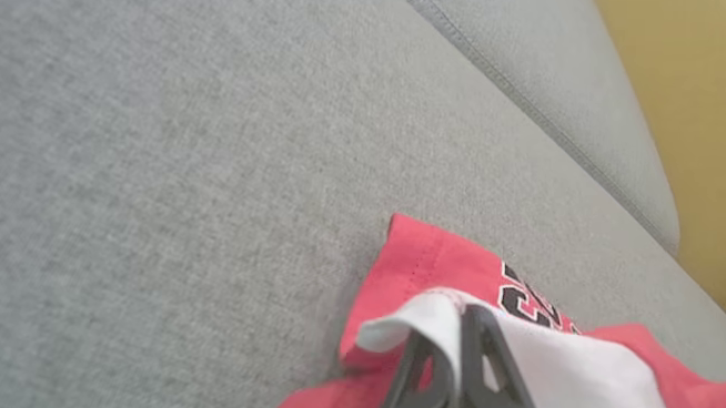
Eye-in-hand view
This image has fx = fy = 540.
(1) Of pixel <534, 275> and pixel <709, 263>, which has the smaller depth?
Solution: pixel <534, 275>
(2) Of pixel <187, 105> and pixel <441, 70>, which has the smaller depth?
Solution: pixel <187, 105>
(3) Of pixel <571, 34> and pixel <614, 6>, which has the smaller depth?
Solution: pixel <571, 34>
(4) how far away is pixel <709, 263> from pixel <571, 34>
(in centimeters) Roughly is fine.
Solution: 38
